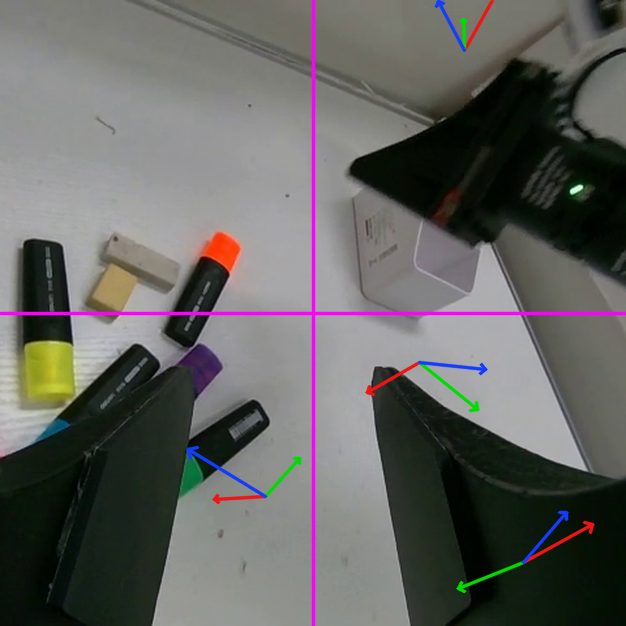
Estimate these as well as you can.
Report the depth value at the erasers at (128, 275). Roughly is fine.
About 0.36 metres.
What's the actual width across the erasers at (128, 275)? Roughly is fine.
0.02 metres or so.
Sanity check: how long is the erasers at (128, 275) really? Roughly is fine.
0.04 metres end to end.
